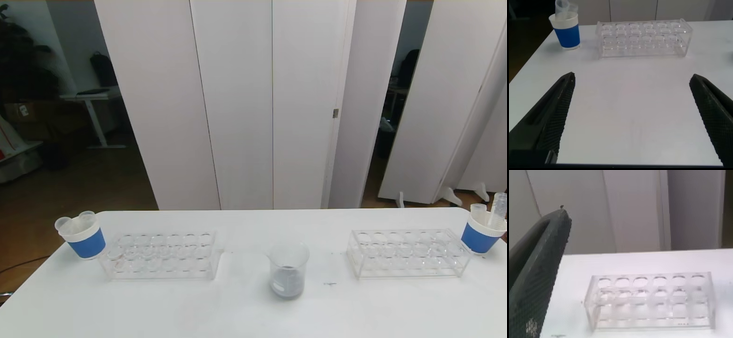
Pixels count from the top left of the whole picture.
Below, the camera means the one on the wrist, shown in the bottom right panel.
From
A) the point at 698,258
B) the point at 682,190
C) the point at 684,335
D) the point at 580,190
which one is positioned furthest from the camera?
the point at 580,190

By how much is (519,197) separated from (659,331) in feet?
4.226

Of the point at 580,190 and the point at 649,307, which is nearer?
the point at 649,307

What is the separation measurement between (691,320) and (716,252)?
235mm

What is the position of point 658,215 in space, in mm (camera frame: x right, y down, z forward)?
(169, -170, 1267)

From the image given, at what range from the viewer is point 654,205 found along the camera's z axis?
1250 mm

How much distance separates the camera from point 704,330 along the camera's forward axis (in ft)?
1.775

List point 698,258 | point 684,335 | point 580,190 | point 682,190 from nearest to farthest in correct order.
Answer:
point 684,335 < point 698,258 < point 682,190 < point 580,190

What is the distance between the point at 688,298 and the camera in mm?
528

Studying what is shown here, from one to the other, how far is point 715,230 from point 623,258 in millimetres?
818

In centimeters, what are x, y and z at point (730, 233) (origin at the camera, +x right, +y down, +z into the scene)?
(77.9, -14.6, 198.8)

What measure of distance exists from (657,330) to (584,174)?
1108mm

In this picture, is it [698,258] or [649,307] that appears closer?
[649,307]

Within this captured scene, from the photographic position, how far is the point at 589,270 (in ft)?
2.420

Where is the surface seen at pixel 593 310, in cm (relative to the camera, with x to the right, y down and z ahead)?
(-5.0, 10.5, 56.7)

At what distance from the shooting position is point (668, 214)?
1281 millimetres

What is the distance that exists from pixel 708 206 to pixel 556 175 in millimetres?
785

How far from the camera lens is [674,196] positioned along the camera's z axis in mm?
1474

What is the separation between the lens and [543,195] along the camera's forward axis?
160.7 centimetres

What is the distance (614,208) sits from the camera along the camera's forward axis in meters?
1.534

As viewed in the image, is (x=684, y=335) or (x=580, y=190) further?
(x=580, y=190)

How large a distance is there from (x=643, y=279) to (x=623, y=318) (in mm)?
85

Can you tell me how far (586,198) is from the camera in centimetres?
157.0
